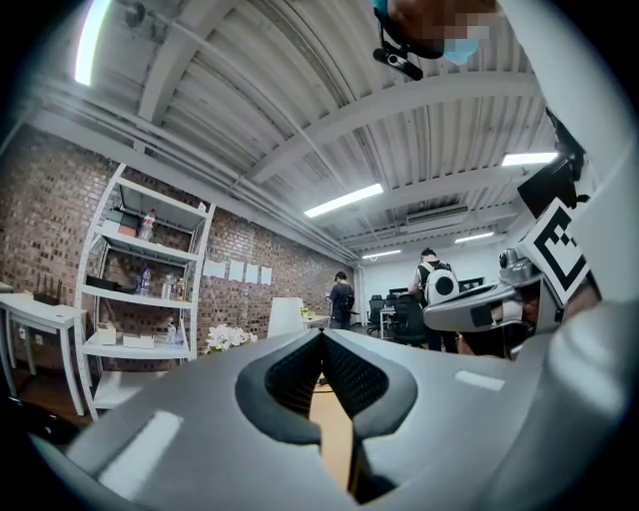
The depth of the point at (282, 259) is 288 cm.
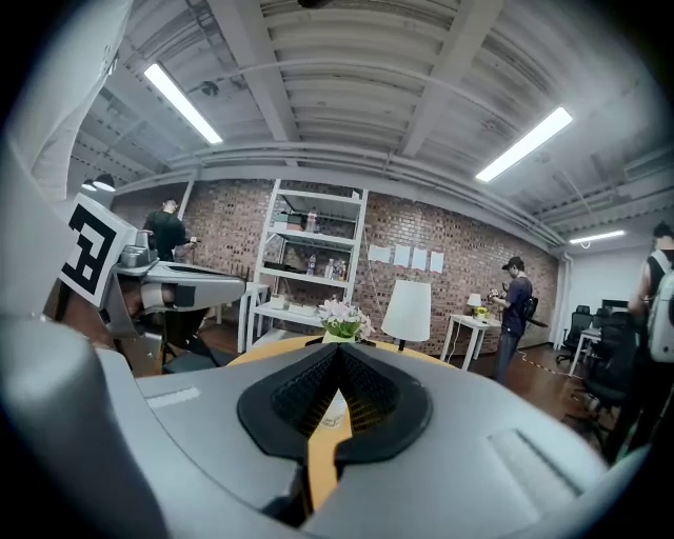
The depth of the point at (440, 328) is 206 cm.
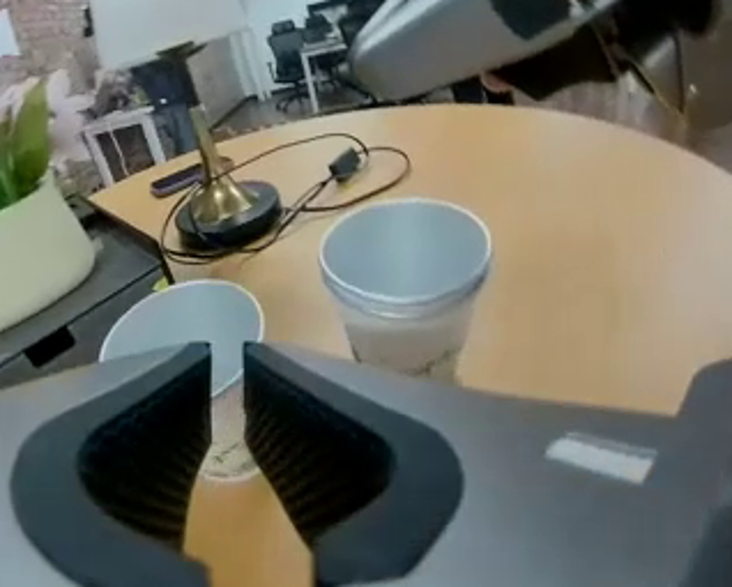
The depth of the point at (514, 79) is 14 cm.
